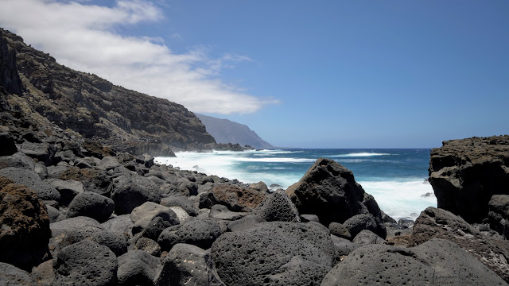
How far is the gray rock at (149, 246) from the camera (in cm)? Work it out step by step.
Opposite edges: (135, 242), (160, 252)
Physical size ~ 35.0 cm
Apparent size = sqrt((160 - 135)**2 + (252 - 242)**2) = 27 px
Focal length ~ 310 px
Distance from the camera = focal length * physical size / apparent size = 310 * 35.0 / 27 = 401.9 cm
